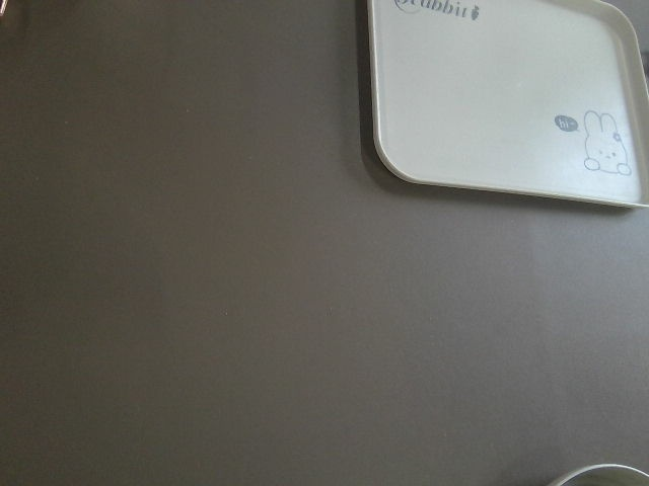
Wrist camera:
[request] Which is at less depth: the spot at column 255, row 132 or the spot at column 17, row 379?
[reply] the spot at column 17, row 379
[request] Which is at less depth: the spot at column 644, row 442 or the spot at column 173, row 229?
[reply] the spot at column 173, row 229
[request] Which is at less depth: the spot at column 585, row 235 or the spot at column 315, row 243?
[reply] the spot at column 315, row 243
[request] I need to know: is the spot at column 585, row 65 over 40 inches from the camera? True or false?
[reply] false
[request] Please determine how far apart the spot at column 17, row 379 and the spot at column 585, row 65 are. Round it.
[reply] 21 inches
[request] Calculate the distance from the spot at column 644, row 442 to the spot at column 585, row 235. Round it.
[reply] 7 inches
